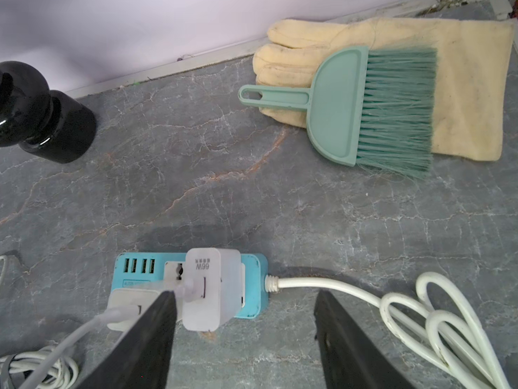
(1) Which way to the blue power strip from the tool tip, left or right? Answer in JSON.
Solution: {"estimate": "left"}
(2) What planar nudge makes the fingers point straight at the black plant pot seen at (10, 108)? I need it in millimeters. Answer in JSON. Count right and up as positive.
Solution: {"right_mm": -266, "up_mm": 30}
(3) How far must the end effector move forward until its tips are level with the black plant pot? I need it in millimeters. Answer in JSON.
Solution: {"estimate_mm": 207}
